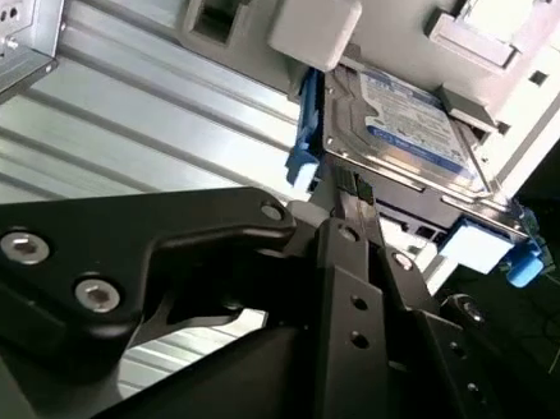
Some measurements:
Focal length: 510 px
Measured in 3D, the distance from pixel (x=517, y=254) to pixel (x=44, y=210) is 0.198m.
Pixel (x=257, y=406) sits 0.072m from the camera.
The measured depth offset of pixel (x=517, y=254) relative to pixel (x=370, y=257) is 0.089m.
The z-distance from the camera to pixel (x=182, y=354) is 0.501m.
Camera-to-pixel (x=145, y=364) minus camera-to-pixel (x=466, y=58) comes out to 0.201m.
